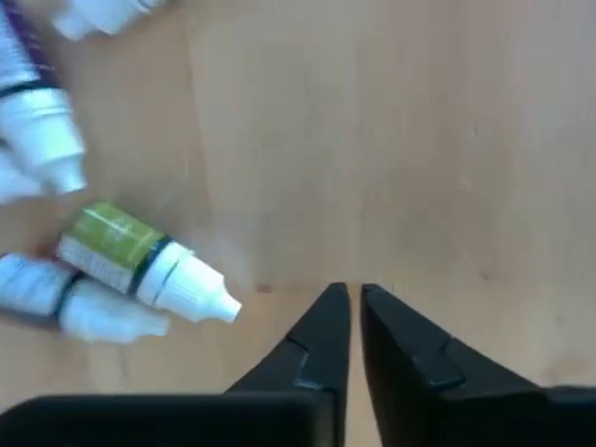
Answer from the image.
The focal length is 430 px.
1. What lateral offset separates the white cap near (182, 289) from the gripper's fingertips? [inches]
Roughly 2 in left.
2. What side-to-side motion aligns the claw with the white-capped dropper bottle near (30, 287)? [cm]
Best guess: 9 cm left.
